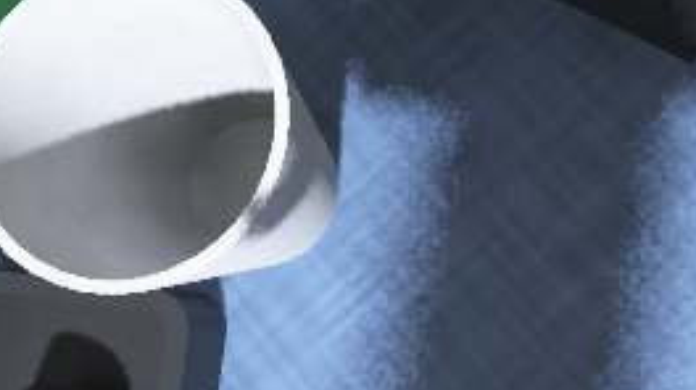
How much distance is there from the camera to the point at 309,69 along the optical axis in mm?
282

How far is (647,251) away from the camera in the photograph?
0.812 ft

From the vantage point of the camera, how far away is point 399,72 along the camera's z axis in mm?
275

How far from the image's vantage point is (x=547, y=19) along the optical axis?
266 mm

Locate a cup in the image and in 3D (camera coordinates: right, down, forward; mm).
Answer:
[141,133], at (-62, -19, 250)
